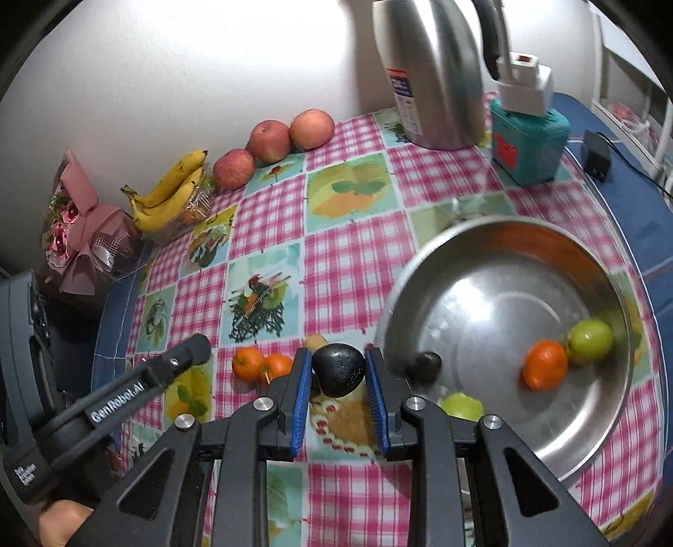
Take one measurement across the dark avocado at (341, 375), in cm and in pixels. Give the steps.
Real size: about 2.7 cm
Edges: (332, 343), (347, 395)
Apparent size = sqrt((347 - 332)^2 + (395 - 343)^2) = 54 px
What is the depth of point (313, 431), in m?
0.211
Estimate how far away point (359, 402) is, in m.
0.209
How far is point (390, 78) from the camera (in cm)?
23.3
